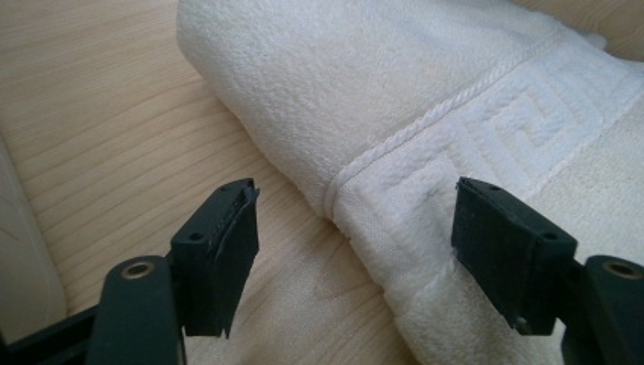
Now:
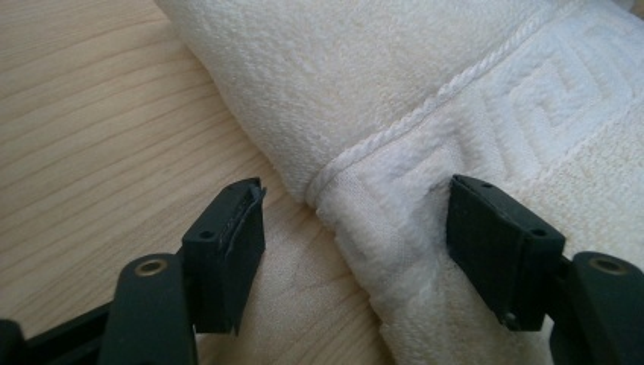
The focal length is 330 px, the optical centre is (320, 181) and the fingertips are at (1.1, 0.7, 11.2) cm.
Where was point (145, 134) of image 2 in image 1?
[190, 176]
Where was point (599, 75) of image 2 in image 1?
[571, 104]
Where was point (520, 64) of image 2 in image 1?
[496, 97]
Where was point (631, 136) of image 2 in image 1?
[602, 158]
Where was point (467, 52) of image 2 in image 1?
[443, 88]
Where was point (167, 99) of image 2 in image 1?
[206, 146]
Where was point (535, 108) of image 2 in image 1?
[517, 131]
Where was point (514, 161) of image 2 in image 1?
[504, 175]
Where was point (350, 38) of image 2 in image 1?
[344, 78]
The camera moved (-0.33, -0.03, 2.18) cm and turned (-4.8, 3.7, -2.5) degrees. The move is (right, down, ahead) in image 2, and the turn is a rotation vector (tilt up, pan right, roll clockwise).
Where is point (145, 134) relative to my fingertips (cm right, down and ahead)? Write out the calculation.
In image 1: (190, 176)
Lens distortion: small
Corrected for the turn = (190, 176) rotated by (4.8, -3.7, 2.5) degrees = (165, 141)
Disparity in x = 165 - 145 = 20 px
Pixels from centre = 165 - 320 = -155 px
Depth = (focal length * move right - pixels from centre * move ahead) / disparity = (330 * (-0.33) - (-155) * 2.18) / 20 = (-108.9 - (-337.9)) / 20 = 229 / 20 = 11.4 cm
Right of the camera = (x - centre x) * depth / focal length = (145 - 320) * 11.4 / 330 = -6.0 cm
Down from the camera = (y - centre y) * depth / focal length = (134 - 181) * 11.4 / 330 = -1.6 cm
Offset = (right, down, depth) - fingertips = (-6.0, -1.6, 11.4) - (1.1, 0.7, 11.2) = (-7.1, -2.3, 0.2) cm
Between the fingers? no
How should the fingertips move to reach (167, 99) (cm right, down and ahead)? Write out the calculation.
In image 1: (206, 146)
Lens distortion: small
Corrected for the turn = (206, 146) rotated by (4.8, -3.7, 2.5) degrees = (182, 111)
Disparity in x = 182 - 167 = 15 px
Pixels from centre = 182 - 320 = -138 px
Depth = (focal length * move right - pixels from centre * move ahead) / disparity = (330 * (-0.33) - (-138) * 2.18) / 15 = (-108.9 - (-300.84)) / 15 = 191.94 / 15 = 12.8 cm
Right of the camera = (x - centre x) * depth / focal length = (167 - 320) * 12.8 / 330 = -5.9 cm
Down from the camera = (y - centre y) * depth / focal length = (99 - 181) * 12.8 / 330 = -3.2 cm
Offset = (right, down, depth) - fingertips = (-5.9, -3.2, 12.8) - (1.1, 0.7, 11.2) = (-7.0, -3.9, 1.6) cm
Between the fingers? no
